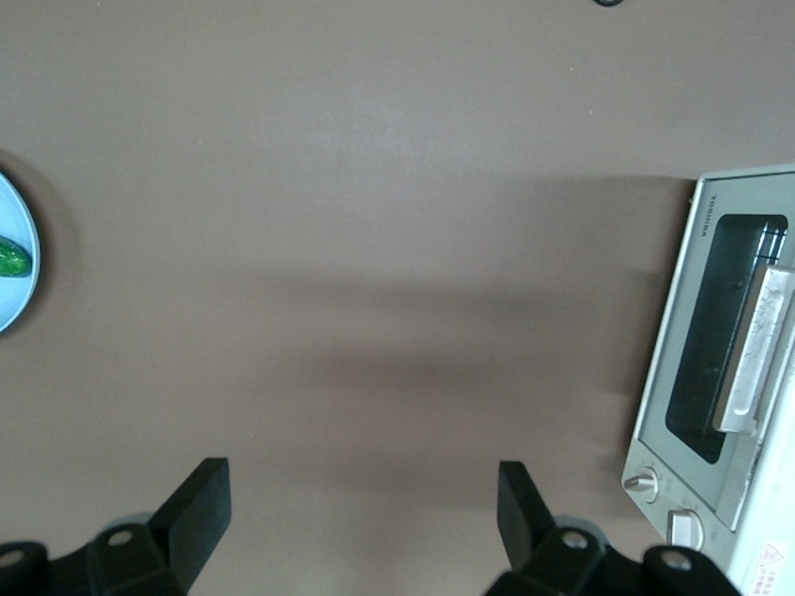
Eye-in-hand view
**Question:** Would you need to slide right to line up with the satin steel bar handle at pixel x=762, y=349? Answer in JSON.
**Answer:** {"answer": true}

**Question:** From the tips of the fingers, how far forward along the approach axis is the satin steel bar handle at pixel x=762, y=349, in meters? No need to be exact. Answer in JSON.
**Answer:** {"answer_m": 0.21}

